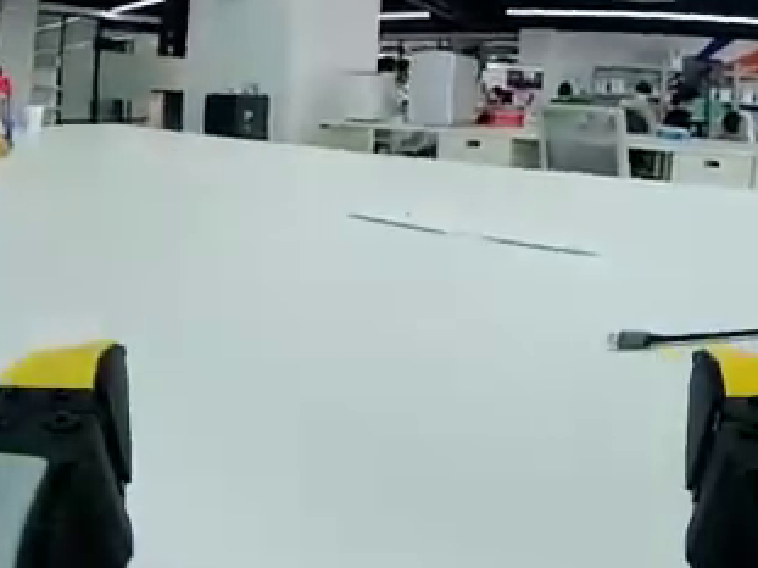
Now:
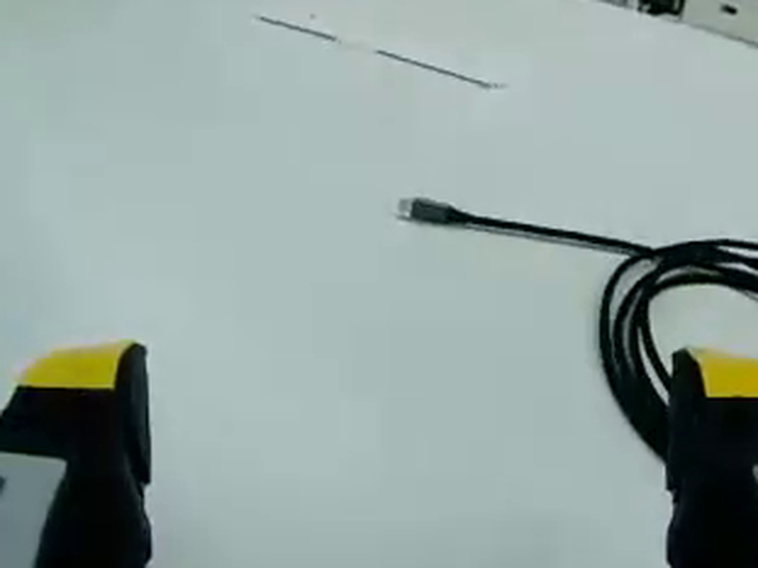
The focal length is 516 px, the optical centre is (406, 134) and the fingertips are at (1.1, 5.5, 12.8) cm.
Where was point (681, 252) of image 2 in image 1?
out of view
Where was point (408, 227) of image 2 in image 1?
[620, 357]
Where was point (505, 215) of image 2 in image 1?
[687, 332]
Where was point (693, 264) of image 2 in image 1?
out of view
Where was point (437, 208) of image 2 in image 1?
[637, 336]
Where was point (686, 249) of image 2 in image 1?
out of view
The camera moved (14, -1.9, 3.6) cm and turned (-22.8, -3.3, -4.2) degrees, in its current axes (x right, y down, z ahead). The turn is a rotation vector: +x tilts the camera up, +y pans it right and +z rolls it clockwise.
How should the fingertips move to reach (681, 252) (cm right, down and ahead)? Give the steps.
Same point in image 1: out of view, so can't triangulate
Depth ~ 24.6 cm
Right of the camera ~ 14.9 cm
Down from the camera ~ 6.4 cm
Offset = (right, down, depth) - fingertips = (14.9, 6.4, 24.6) - (1.1, 5.5, 12.8) = (13.8, 0.9, 11.8) cm
Would closing now pinch that exact spot? no
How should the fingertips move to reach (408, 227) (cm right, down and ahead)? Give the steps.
Same point in image 1: (620, 357)
Lens distortion: too large to triangulate
Depth ~ 26.3 cm
Right of the camera = (x - centre x) * depth / focal length = (408 - 406) * 26.3 / 516 = 0.1 cm
Down from the camera = (y - centre y) * depth / focal length = (227 - 134) * 26.3 / 516 = 4.7 cm
Offset = (right, down, depth) - fingertips = (0.1, 4.7, 26.3) - (1.1, 5.5, 12.8) = (-1.0, -0.8, 13.5) cm
Would closing now pinch that exact spot? no
